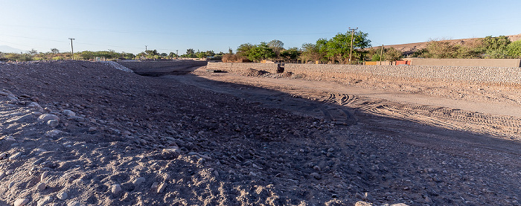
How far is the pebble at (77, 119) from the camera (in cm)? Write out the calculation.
Edges: (67, 117), (85, 120)
Real span: about 29.5 cm
Span in pixels = sqrt((85 - 67)^2 + (120 - 117)^2) = 18 px
Focal length: about 230 px
Distance = focal length * real span / span in pixels = 230 * 29.5 / 18 = 376.9 cm
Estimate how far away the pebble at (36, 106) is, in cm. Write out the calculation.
Edges: (28, 103), (43, 109)
Real span: about 28.1 cm
Span in pixels = sqrt((43 - 28)^2 + (109 - 103)^2) = 16 px
Distance = focal length * real span / span in pixels = 230 * 28.1 / 16 = 403.9 cm
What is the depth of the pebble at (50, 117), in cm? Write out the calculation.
Edges: (37, 119), (59, 118)
Real span: about 32.5 cm
Span in pixels = sqrt((59 - 37)^2 + (119 - 118)^2) = 22 px
Distance = focal length * real span / span in pixels = 230 * 32.5 / 22 = 339.8 cm
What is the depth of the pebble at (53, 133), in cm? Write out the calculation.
Edges: (45, 135), (61, 131)
Real span: about 22.2 cm
Span in pixels = sqrt((61 - 45)^2 + (135 - 131)^2) = 16 px
Distance = focal length * real span / span in pixels = 230 * 22.2 / 16 = 319.1 cm
